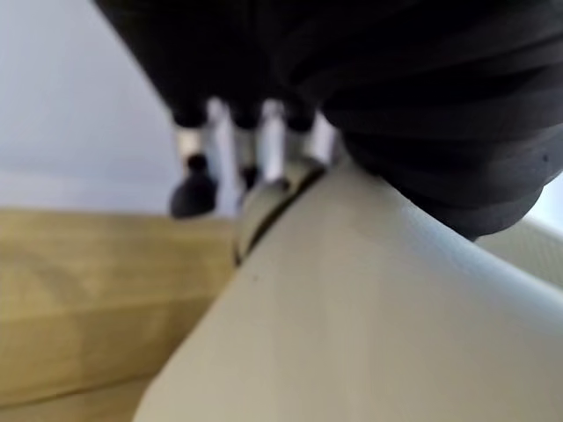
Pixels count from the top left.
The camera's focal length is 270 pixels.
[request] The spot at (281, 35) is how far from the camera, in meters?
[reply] 0.060 m.
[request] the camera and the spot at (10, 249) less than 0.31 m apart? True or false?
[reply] True.
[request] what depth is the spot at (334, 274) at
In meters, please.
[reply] 0.071 m.
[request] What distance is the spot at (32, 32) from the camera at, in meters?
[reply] 0.141 m.
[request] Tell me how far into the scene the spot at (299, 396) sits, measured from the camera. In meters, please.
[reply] 0.077 m.
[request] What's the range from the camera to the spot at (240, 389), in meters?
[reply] 0.092 m.
